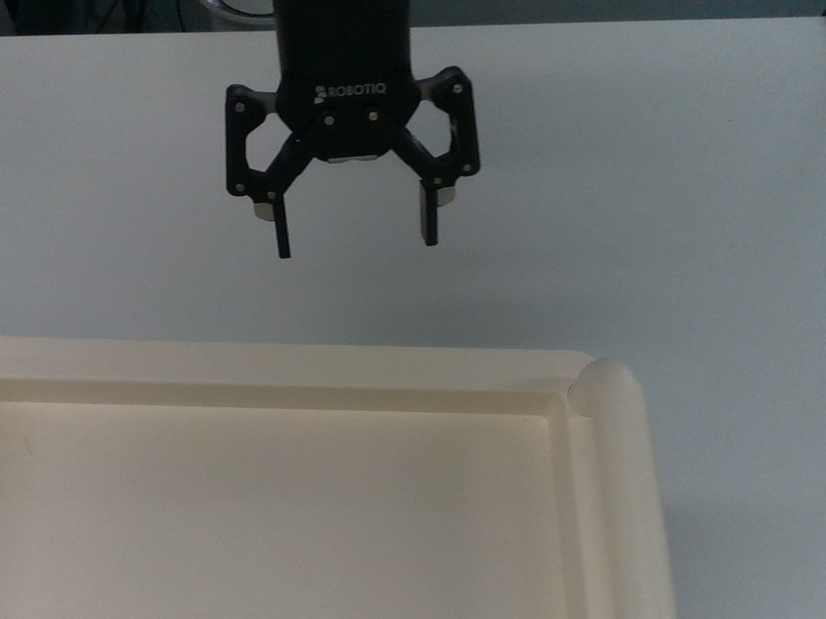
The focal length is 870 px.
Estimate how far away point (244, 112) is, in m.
0.49
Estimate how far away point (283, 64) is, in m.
0.48
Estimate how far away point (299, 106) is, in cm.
49.5
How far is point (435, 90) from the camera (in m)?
0.50
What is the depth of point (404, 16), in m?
0.47
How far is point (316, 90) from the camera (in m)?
0.49
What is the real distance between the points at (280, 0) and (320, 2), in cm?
2.9
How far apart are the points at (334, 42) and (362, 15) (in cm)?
1.9
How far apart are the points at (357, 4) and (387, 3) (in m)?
0.02
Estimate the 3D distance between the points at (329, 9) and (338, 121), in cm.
6.9
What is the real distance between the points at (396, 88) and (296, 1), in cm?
7.6
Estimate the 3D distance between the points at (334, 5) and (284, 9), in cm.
3.1
